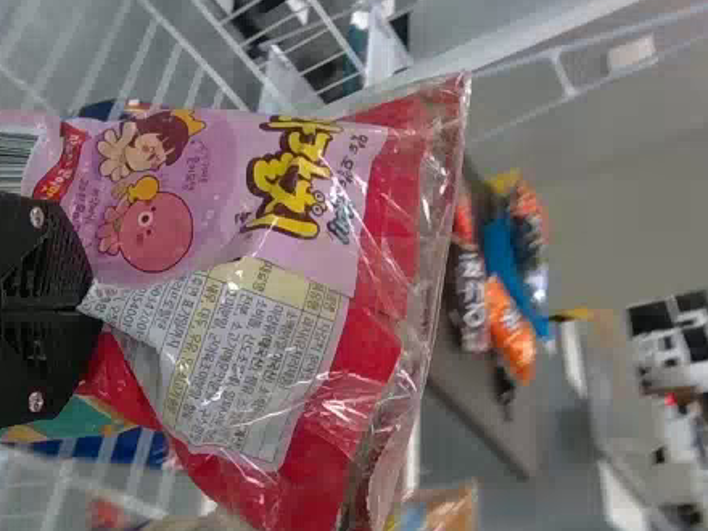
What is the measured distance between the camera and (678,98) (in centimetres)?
170.8

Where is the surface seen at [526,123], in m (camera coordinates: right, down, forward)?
(0.507, -0.419, 1.937)

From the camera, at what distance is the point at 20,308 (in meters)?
0.136

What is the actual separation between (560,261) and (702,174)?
19.04 inches

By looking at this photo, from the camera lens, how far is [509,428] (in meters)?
1.443

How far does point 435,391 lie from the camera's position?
4.015 ft

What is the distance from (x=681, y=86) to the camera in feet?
5.631

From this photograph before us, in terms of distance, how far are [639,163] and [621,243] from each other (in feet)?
1.066

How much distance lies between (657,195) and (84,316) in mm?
1930

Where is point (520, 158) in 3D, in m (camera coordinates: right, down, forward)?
(0.483, -0.311, 1.911)

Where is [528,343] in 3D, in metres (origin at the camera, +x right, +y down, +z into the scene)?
(0.406, 0.184, 1.504)

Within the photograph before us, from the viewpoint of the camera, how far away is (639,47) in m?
1.828

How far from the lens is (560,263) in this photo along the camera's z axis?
2.104 m

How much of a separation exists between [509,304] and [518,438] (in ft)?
1.027

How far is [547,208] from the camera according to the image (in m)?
1.928

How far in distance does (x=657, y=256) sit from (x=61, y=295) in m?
2.124

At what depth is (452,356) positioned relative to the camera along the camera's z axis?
4.135ft

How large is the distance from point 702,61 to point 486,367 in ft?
3.297
